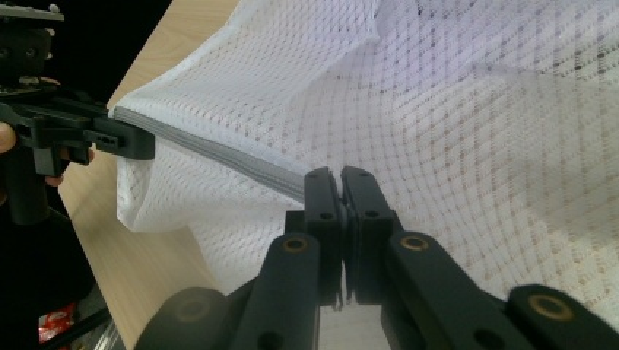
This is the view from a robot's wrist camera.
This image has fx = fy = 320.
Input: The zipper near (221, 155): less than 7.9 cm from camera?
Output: no
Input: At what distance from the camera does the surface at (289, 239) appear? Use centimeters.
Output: 7.0 cm
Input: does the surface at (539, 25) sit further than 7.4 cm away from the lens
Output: yes
